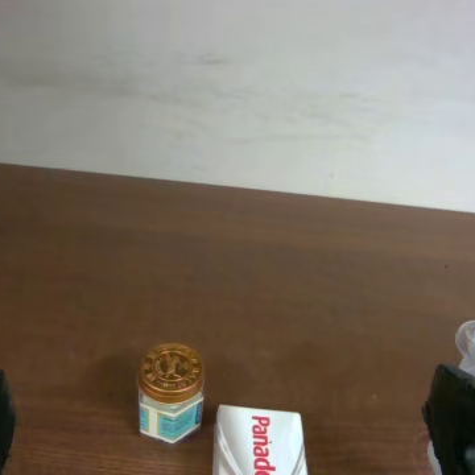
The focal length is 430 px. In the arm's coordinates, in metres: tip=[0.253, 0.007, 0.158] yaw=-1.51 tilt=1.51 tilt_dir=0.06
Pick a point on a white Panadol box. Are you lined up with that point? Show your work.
White Panadol box: pixel (260, 443)
Where the gripper would land if it went straight down: below the picture
Gap right in the picture ≈ 0.034 m
Gap up in the picture ≈ 0.085 m
Picture right, in the arm's axes = (cos(yaw), sin(yaw)) = (cos(-1.51), sin(-1.51)) = (0.061, -0.998)
Picture up, in the arm's axes = (-sin(yaw), cos(yaw)) = (0.998, 0.061)
Move = gap right · picture right + gap up · picture up = 0.034 · (0.061, -0.998) + 0.085 · (0.998, 0.061) = (0.087, -0.029) m
New position = tip + move = (0.253, 0.007) + (0.087, -0.029) = (0.340, -0.022) m
Length of the move = √(0.087² + (-0.029)²) = 0.092 m
Lined up (within 0.02 m)? 0.092 ≥ 0.02, so no
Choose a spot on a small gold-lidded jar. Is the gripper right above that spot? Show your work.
Small gold-lidded jar: pixel (173, 393)
Where the gripper would land if it went straight down: below the picture
Gap right in the picture ≈ -0.017 m
Gap up in the picture ≈ 0.099 m
Picture right, in the arm's axes = (cos(yaw), sin(yaw)) = (cos(-1.51), sin(-1.51)) = (0.061, -0.998)
Picture up, in the arm's axes = (-sin(yaw), cos(yaw)) = (0.998, 0.061)
Move = gap right · picture right + gap up · picture up = -0.017 · (0.061, -0.998) + 0.099 · (0.998, 0.061) = (0.098, 0.023) m
New position = tip + move = (0.253, 0.007) + (0.098, 0.023) = (0.351, 0.030) m
Length of the move = √(0.098² + 0.023²) = 0.101 m
Lined up (within 0.02 m)? 0.101 ≥ 0.02, so no
